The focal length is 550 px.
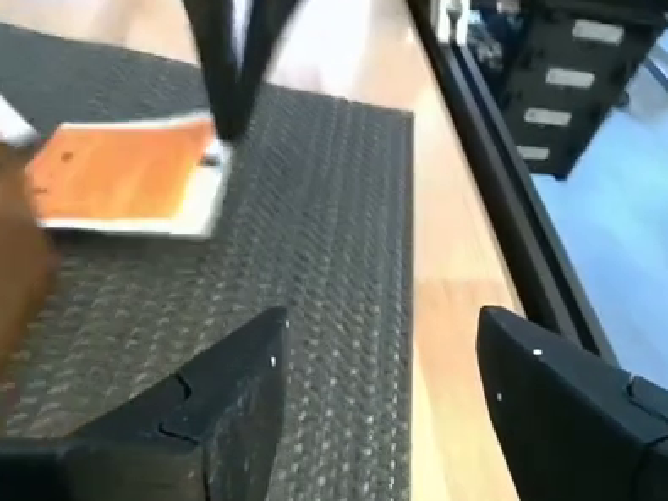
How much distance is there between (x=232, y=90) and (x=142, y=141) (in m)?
0.059

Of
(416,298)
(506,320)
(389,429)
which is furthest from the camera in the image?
(416,298)

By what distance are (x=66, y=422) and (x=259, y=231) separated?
0.096 m

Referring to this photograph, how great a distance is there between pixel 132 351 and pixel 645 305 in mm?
1552

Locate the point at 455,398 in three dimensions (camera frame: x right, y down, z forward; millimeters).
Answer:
(41, 50, 187)

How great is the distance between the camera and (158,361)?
6.81 inches

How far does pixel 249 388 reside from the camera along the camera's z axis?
7.4 centimetres

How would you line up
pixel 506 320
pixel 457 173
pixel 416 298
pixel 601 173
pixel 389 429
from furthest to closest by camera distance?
1. pixel 601 173
2. pixel 457 173
3. pixel 416 298
4. pixel 389 429
5. pixel 506 320

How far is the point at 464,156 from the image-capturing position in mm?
281

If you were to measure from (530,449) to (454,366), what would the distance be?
0.111 metres

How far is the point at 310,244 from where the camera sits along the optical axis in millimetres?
218

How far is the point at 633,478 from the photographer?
2.42 inches

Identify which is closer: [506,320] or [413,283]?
[506,320]

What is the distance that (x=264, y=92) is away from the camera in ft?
0.927

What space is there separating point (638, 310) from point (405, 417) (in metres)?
1.473

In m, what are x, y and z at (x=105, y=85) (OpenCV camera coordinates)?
(-0.109, -0.079, 0.259)

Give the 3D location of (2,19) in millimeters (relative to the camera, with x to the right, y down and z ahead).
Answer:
(-171, -119, 279)

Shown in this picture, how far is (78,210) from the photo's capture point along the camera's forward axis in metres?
0.202

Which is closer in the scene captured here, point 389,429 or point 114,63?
point 389,429

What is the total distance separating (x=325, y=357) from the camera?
0.186 m

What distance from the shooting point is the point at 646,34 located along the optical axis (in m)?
0.466

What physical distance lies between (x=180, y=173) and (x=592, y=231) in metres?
1.612

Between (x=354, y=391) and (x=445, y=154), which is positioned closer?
(x=354, y=391)
